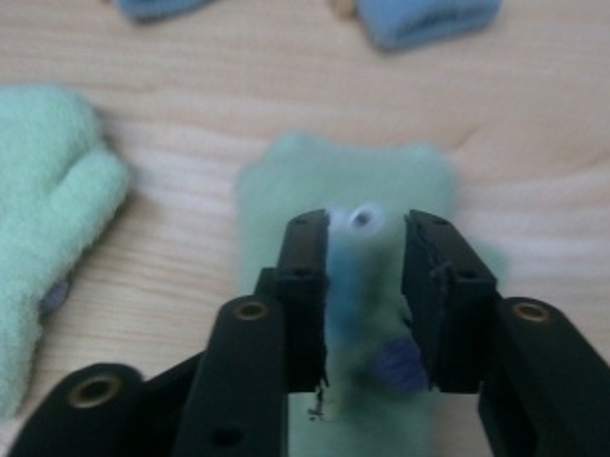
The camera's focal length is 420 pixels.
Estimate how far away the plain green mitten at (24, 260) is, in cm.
14.1
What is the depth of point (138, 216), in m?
0.152
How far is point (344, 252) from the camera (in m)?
0.103
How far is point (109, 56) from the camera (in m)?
0.184
